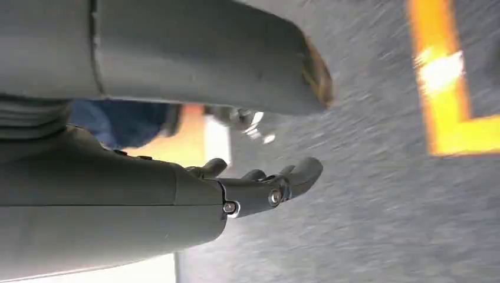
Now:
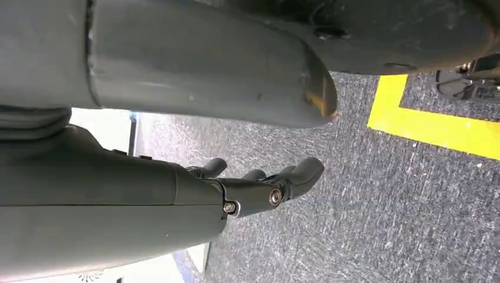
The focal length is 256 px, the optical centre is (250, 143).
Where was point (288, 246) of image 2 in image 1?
out of view
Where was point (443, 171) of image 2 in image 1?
out of view
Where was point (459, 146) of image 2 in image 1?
out of view
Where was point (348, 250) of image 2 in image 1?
out of view
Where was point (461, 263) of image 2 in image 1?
out of view
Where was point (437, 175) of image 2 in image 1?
out of view
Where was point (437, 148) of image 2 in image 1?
out of view
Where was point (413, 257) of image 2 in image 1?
out of view
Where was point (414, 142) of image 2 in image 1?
[489, 155]
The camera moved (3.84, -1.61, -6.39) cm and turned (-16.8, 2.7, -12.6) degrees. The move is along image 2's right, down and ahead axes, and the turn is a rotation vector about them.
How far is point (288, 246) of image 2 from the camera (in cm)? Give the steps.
Match in image 1: out of view, so can't triangulate
Depth by eye ≈ 65.7 cm
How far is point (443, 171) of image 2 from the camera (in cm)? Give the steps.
Match in image 1: out of view, so can't triangulate
Depth by eye ≈ 40.6 cm
